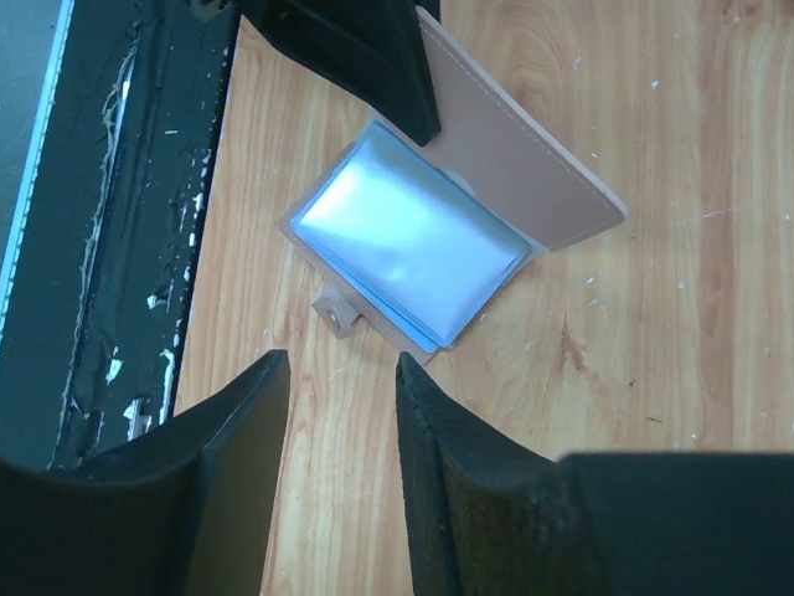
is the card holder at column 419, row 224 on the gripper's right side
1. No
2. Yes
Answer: 2
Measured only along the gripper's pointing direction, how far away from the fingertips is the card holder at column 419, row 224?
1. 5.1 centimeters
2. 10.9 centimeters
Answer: 2
